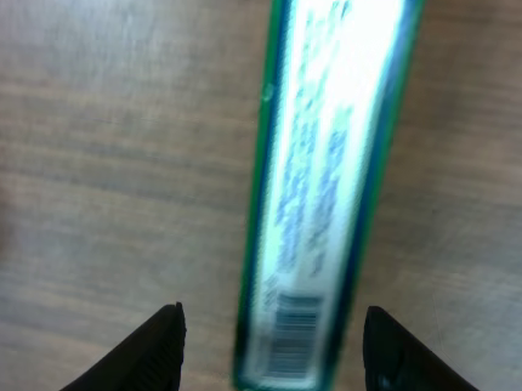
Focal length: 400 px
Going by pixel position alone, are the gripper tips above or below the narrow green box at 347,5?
below

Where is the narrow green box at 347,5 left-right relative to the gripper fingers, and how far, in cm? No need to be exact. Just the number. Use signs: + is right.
+1

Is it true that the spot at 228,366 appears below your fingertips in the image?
yes

